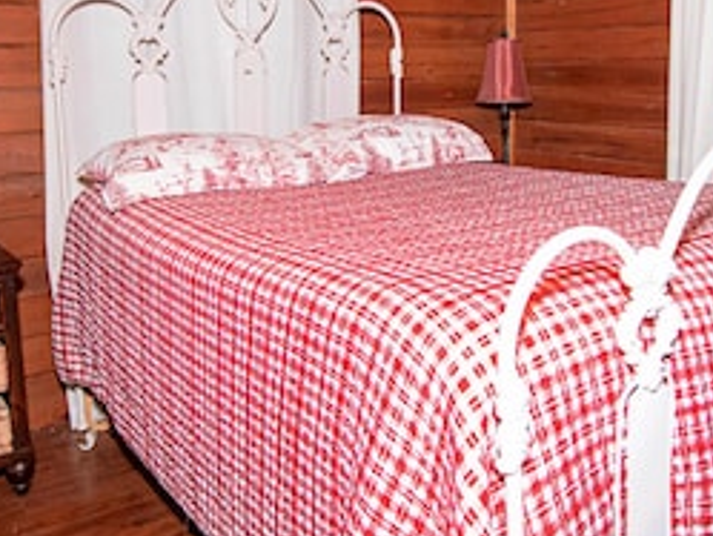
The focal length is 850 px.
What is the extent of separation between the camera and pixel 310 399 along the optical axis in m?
1.42

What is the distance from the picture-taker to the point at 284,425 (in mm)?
1507

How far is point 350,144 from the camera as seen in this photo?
2.85 meters

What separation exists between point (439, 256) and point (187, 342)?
0.61 metres

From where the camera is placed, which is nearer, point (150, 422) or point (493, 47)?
point (150, 422)

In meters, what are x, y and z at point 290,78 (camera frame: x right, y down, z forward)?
(-0.25, -0.72, 3.19)

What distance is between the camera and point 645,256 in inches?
47.4

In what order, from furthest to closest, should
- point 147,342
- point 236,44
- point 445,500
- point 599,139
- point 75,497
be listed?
1. point 599,139
2. point 236,44
3. point 75,497
4. point 147,342
5. point 445,500

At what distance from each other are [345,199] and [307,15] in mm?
1153

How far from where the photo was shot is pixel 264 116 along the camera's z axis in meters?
3.15

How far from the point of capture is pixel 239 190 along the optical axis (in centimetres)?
252

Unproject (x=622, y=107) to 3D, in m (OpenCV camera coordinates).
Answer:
(1.11, -0.67, 3.47)

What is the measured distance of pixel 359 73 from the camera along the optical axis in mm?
3411

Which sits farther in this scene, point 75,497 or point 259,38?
point 259,38

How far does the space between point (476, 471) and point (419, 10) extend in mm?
2819

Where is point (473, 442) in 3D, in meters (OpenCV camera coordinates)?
(0.15, 0.22, 1.14)

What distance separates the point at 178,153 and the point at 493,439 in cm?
163

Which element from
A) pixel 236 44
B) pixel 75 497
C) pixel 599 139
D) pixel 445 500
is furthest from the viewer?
pixel 599 139

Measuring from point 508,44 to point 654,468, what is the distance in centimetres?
247

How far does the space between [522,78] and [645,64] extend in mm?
493

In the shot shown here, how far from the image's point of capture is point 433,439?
1176 millimetres

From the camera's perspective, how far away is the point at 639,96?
340cm
